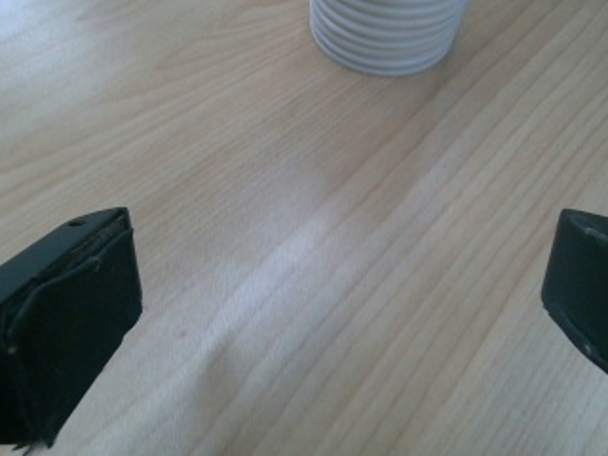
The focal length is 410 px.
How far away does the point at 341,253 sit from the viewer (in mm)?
151

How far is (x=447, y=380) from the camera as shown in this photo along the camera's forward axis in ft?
0.430

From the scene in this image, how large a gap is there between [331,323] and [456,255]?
0.175 feet

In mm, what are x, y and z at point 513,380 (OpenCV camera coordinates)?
(68, 50, 131)

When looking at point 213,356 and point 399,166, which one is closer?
point 213,356

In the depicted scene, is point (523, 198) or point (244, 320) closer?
point (244, 320)

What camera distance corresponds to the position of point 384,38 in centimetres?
17.5

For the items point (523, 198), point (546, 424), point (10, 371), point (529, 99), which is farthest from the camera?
point (529, 99)

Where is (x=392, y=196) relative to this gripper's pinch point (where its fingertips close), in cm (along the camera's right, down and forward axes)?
(2.2, -1.4, 5.0)

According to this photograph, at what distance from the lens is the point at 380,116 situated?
0.180 m

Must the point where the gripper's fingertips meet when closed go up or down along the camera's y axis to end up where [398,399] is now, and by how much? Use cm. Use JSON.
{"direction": "down", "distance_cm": 5.2}

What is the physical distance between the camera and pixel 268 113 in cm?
18.1

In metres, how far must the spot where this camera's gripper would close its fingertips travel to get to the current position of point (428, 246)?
0.053

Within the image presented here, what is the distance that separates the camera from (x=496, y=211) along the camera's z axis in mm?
159

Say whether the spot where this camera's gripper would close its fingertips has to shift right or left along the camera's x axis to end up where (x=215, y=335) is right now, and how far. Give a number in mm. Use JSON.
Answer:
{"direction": "left", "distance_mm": 42}

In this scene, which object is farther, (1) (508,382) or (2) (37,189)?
(2) (37,189)

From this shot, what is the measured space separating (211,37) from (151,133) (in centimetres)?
6.3

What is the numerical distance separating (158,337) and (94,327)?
0.065 m

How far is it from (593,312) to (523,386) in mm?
66

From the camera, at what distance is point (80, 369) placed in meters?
0.072

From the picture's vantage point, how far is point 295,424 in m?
0.125

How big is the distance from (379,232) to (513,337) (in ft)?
0.191

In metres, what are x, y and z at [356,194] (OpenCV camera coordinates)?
(0.021, -0.013, 0.162)

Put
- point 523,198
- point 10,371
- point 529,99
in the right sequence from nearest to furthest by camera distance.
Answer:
1. point 10,371
2. point 523,198
3. point 529,99

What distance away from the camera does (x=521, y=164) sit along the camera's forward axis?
169 mm

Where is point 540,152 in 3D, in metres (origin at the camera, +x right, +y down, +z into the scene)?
(0.101, -0.032, 0.172)

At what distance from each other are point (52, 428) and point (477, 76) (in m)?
0.204
